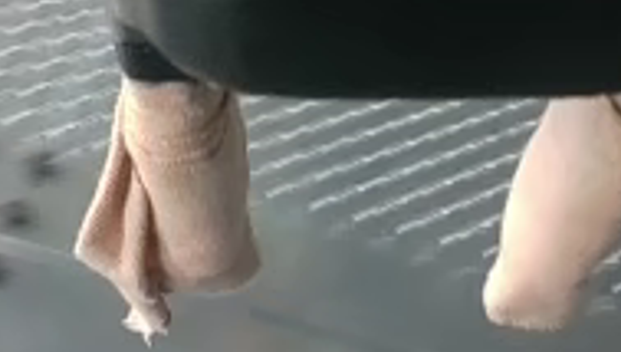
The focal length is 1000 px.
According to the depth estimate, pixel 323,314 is 0.400 m from the camera.
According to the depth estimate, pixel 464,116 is 0.505 m from the camera.
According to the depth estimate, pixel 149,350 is 0.373 m from the camera.
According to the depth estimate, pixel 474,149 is 0.489 m from the camera.
